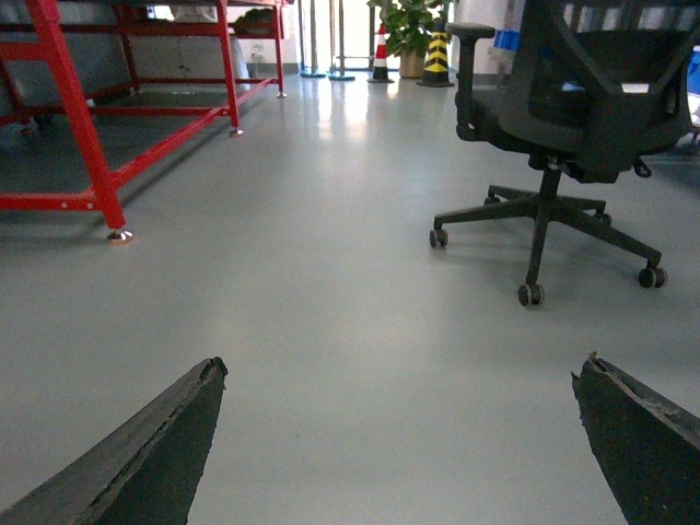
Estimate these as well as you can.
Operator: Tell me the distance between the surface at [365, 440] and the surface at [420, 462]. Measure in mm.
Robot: 102 mm
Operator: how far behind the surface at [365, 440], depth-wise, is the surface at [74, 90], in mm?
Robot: 401 mm
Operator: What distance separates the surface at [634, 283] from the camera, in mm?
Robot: 1230 mm
